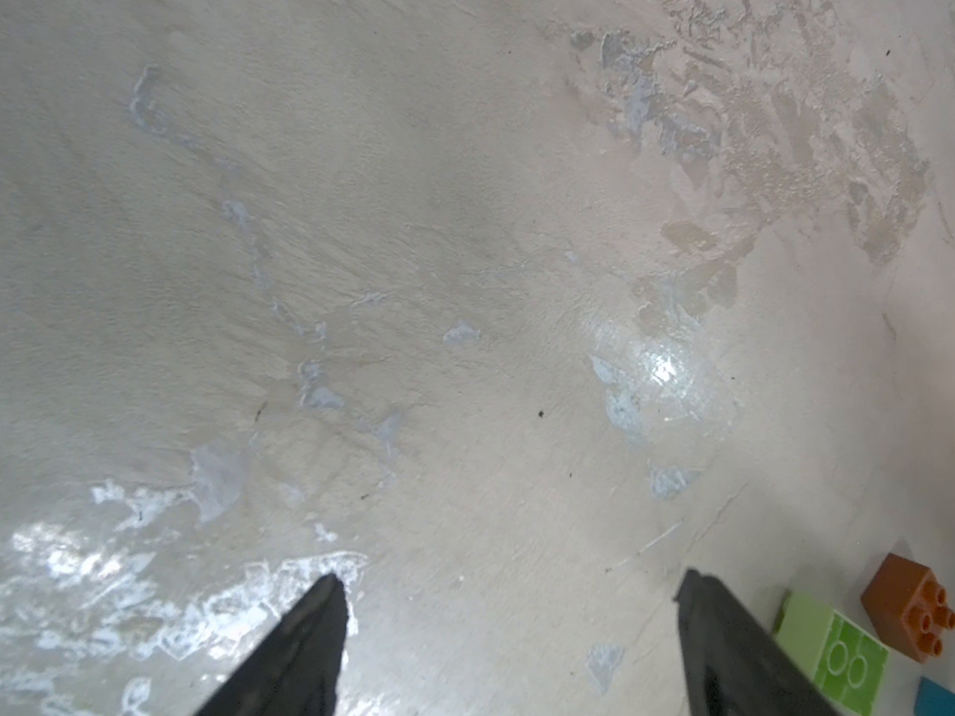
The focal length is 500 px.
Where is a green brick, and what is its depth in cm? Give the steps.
Location: (828, 646)
Edge pixels: (779, 618), (880, 686)
Size in the image = √((880 − 779)² + (686 − 618)²) = 122 px
Actual size ≈ 5.2 cm
Depth = focal length × actual size / size in the image = 500 × 5.2 / 122 = 21.3 cm
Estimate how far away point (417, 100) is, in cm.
16.3
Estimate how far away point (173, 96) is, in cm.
13.5
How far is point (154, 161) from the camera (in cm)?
13.3
